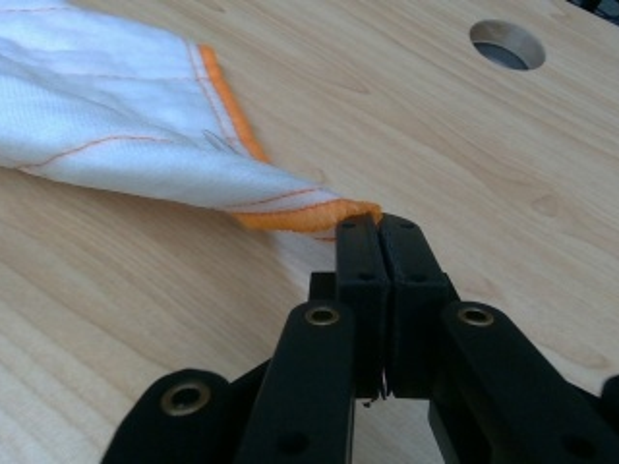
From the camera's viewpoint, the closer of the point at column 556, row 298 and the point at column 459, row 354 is the point at column 459, row 354.
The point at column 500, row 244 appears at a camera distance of 7 inches.
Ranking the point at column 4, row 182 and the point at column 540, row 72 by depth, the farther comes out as the point at column 540, row 72.
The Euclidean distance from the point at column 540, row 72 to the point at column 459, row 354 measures 10 inches.
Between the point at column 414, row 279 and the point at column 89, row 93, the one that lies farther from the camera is the point at column 89, row 93.
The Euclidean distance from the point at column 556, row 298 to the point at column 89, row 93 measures 9 inches.
